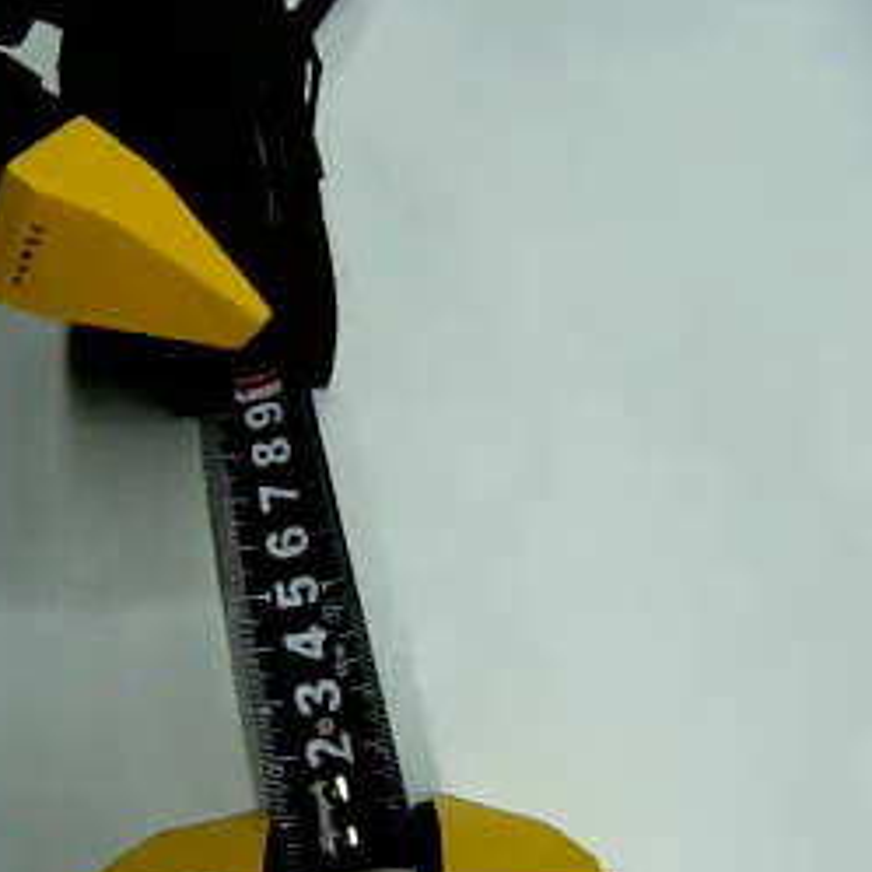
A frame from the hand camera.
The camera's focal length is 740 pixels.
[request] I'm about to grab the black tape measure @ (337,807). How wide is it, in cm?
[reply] About 2.3 cm, judging by the image.
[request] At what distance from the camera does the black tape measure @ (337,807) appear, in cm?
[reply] Maybe 10.6 cm.
